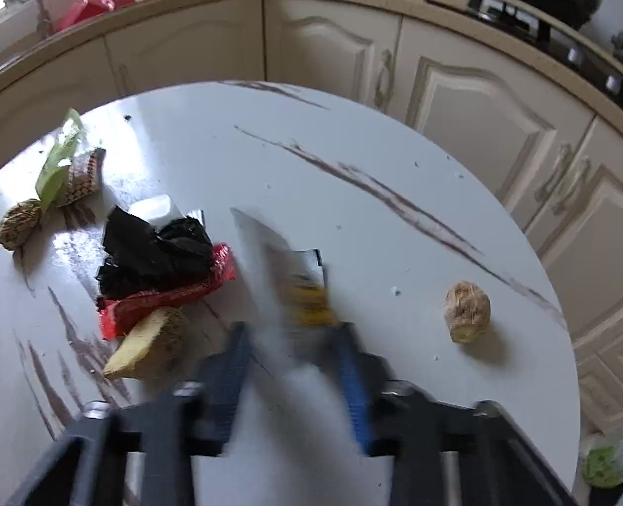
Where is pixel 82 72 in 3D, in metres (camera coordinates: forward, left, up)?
(0.411, 0.458, 0.375)

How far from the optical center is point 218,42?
61.9cm

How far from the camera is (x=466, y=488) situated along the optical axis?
0.050m

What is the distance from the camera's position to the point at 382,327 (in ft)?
0.442

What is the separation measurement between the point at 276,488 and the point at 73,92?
0.717 metres

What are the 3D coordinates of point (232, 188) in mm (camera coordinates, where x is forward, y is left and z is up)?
(184, 49, 41)

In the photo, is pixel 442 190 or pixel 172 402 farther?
pixel 442 190

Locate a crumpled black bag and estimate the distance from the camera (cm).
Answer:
(154,253), 11.2 cm

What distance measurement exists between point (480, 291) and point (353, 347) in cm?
6.8

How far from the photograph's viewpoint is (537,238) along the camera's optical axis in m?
0.540

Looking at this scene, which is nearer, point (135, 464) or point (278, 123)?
point (135, 464)

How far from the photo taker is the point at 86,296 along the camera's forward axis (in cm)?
13.2

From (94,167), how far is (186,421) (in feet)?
0.728

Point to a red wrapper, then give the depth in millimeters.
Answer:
(174,299), 119 millimeters

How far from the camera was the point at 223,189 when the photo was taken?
7.20 inches

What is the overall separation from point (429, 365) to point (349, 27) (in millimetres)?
689

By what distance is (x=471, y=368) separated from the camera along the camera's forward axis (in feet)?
0.402

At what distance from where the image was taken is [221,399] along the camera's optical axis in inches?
2.91

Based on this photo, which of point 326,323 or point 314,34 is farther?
point 314,34
